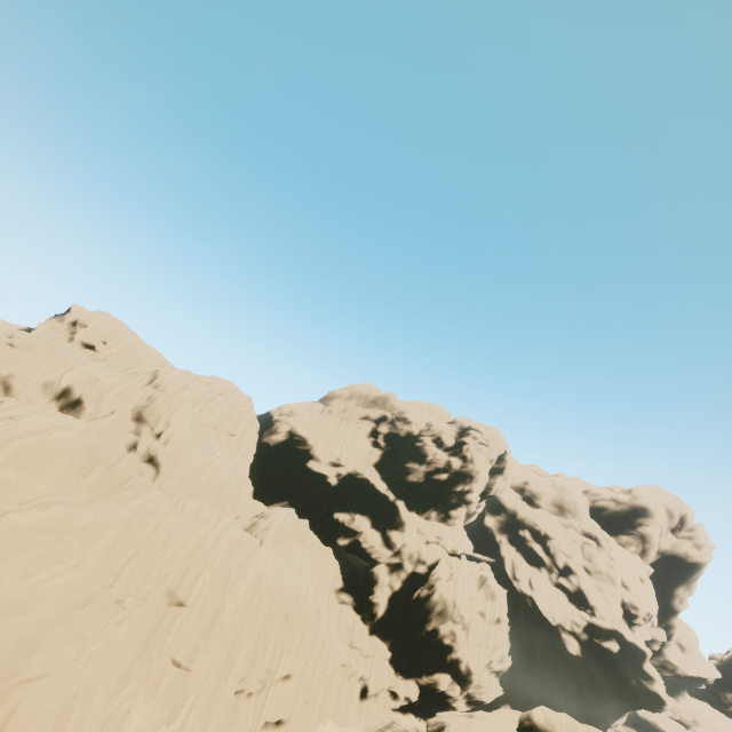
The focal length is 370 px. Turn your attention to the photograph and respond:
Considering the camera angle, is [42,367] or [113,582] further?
[42,367]

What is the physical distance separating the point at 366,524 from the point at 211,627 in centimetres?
3081

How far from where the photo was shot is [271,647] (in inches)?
1066

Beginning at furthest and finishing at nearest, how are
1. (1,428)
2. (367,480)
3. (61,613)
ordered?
(367,480) > (1,428) > (61,613)

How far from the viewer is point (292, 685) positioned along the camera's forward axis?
1069 inches

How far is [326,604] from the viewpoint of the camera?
4106cm

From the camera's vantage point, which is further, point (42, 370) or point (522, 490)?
point (522, 490)

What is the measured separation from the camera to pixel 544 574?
58812 millimetres

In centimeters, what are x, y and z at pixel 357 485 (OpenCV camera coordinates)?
(-127, 1770, 5419)

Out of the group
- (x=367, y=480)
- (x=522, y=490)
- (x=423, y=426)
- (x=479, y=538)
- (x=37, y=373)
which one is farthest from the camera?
(x=522, y=490)

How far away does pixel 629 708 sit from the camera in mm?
48906

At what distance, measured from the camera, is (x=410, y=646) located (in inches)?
1732

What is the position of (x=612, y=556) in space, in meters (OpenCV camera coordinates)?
(41.44, 32.02, 61.53)

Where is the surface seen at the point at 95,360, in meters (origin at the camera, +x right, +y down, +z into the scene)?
(-29.52, -0.56, 39.94)

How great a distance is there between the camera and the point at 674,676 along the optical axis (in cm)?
7831

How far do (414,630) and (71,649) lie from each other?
40051 millimetres

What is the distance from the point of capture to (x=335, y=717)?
3272 cm

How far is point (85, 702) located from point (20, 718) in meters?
4.40

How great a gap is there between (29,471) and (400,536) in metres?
41.4

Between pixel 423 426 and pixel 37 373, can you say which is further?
pixel 423 426

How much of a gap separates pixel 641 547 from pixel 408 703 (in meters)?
60.8

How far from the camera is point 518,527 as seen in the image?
225ft

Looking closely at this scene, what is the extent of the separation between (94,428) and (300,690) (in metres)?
27.9
